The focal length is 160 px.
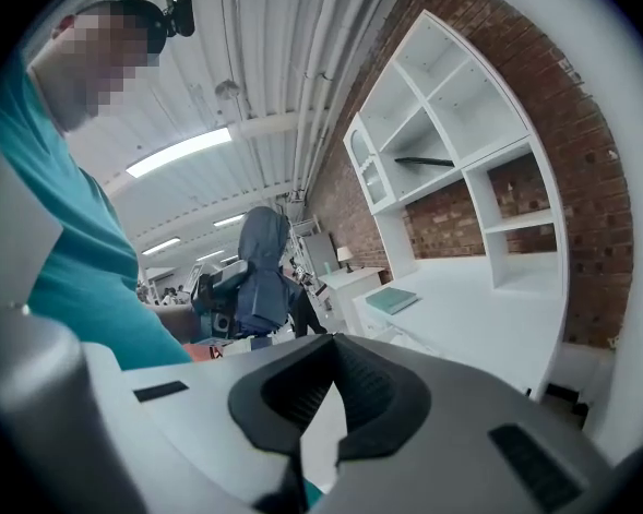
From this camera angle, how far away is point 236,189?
3.062 metres

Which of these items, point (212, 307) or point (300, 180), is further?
point (300, 180)

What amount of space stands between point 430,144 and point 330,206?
6.983 ft

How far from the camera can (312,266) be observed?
3.069 meters

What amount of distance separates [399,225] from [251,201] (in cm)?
334.7

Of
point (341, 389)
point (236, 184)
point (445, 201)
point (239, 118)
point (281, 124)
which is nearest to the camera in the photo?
point (341, 389)

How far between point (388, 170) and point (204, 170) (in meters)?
2.704

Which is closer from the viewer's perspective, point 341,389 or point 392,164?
point 341,389

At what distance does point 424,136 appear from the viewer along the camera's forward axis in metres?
0.704

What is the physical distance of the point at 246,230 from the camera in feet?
0.891

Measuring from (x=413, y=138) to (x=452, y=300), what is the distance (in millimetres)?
864

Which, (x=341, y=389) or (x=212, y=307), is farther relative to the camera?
(x=212, y=307)

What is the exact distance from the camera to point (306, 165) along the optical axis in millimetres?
2370

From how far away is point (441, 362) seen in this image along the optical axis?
0.187 feet

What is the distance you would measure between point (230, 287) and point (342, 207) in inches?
88.90

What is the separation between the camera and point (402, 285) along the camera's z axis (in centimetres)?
96.1

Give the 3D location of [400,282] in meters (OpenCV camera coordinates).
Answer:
(0.528, 0.171, 1.034)

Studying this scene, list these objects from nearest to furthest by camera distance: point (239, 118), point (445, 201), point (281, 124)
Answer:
1. point (445, 201)
2. point (239, 118)
3. point (281, 124)

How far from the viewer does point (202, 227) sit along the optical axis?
3830 millimetres

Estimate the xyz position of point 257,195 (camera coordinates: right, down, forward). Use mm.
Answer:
(-1451, -1363, 3469)

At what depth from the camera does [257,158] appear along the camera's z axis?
2.370 m

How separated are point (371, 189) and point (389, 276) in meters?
1.030

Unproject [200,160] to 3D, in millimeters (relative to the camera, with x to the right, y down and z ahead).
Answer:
(-1749, -1362, 1886)
